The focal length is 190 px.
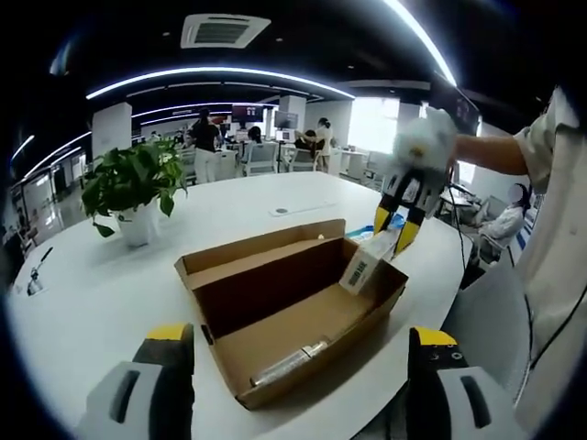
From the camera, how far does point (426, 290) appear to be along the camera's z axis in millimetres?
376

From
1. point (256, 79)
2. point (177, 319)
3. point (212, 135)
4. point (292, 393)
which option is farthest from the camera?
point (256, 79)

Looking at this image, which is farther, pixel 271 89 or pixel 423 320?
pixel 271 89

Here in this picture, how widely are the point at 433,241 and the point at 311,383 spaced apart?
0.63 metres

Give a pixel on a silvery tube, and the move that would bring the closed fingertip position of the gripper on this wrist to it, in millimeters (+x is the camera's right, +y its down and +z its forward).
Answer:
[286, 363], offset (-17, 104, 81)

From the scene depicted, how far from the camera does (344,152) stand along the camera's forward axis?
419.2 centimetres

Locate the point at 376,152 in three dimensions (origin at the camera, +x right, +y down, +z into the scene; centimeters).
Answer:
(180.8, -212.7, 416.1)

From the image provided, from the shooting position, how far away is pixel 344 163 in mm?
4684

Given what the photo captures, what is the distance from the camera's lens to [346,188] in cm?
105.7

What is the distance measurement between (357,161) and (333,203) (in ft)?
14.11

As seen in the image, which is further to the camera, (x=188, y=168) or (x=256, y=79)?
(x=256, y=79)

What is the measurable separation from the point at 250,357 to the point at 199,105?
22.636ft

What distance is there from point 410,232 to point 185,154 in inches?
124.85

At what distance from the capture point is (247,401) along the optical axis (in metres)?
0.14

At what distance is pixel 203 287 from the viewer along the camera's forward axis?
0.749 ft

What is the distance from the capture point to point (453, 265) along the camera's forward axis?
47.0 cm

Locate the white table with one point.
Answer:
(101, 293)

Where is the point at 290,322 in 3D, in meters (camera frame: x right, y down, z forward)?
(-0.020, 0.135, 0.295)

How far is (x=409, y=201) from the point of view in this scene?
242mm
